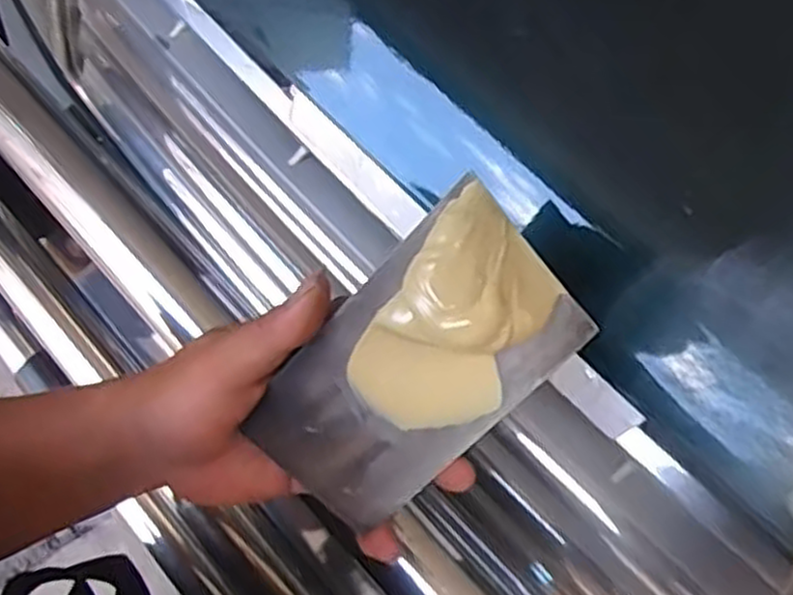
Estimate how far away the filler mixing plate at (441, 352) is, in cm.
29.4
